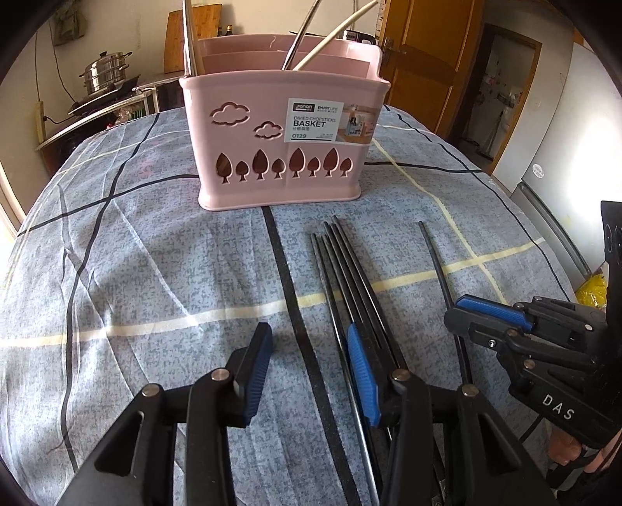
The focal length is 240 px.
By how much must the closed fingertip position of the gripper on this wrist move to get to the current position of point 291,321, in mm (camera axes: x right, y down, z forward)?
(-8, -5, 1)

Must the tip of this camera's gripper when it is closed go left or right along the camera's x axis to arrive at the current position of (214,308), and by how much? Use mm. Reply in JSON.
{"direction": "left", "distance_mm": 53}

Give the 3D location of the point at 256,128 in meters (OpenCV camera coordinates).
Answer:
(-0.034, -0.094, 0.140)

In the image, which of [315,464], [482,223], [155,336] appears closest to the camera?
[315,464]

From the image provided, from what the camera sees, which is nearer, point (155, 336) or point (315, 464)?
point (315, 464)

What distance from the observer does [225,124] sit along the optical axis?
13.2cm

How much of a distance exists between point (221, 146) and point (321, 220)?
0.09 metres

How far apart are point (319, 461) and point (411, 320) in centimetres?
9.9

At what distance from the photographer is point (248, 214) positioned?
17.9 cm

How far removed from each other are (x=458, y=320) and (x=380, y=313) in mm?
52

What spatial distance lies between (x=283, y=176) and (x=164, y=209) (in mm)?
106

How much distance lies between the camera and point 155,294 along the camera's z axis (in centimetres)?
12.8

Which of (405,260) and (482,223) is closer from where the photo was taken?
(405,260)

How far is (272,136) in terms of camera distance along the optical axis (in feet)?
0.49

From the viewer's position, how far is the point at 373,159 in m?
0.26

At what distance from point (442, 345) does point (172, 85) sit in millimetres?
1501

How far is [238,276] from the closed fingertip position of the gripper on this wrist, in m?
0.05

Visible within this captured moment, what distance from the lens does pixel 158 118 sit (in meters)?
0.32

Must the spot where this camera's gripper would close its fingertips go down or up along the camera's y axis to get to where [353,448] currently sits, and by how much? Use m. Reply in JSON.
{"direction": "down", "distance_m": 0.055}

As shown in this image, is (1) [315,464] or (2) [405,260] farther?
(2) [405,260]

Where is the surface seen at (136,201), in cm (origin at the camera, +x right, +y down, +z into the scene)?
(-16.1, -6.3, 17.8)

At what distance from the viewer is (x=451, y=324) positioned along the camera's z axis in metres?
0.13

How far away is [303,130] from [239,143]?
46 mm

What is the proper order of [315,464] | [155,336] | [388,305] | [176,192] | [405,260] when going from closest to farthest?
[315,464] → [155,336] → [388,305] → [405,260] → [176,192]

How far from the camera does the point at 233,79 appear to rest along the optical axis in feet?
0.35

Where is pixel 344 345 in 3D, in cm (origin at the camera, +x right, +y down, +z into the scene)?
(2.0, 4.3, 12.6)

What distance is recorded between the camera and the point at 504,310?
0.11 m
